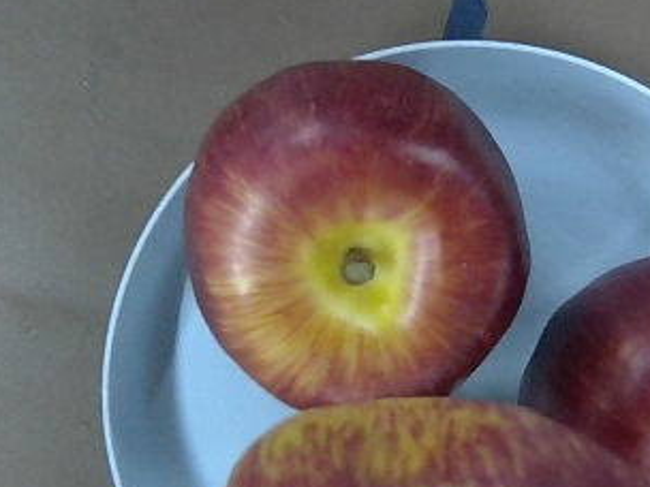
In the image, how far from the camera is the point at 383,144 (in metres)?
0.192

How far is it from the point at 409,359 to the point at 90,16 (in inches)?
5.19

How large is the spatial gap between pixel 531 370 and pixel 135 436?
0.105m

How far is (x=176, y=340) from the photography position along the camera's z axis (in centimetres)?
26.9

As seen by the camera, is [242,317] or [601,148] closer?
[242,317]

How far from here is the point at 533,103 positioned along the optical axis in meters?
0.252

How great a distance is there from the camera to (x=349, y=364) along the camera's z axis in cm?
19.8

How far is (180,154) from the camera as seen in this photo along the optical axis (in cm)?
26.9

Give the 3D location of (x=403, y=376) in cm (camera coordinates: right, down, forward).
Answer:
(1.6, 2.7, 20.0)

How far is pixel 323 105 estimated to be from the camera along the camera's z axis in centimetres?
19.6

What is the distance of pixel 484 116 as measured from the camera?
25.5 centimetres

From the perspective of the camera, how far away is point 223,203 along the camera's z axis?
19.8 cm

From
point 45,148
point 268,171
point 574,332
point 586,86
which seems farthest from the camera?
point 45,148

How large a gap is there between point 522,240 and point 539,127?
0.062 meters

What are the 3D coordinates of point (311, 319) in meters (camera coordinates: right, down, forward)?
(-0.003, 0.015, 0.197)

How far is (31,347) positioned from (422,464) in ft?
0.571

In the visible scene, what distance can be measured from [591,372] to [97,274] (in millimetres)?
137

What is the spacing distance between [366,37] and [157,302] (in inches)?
3.49

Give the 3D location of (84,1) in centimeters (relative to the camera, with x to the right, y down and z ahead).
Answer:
(-6.3, -6.4, 26.4)

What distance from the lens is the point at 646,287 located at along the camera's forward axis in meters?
0.214

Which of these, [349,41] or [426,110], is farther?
[349,41]

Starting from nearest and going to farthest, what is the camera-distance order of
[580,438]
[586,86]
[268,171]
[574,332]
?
[580,438] → [268,171] → [574,332] → [586,86]

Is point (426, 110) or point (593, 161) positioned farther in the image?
point (593, 161)
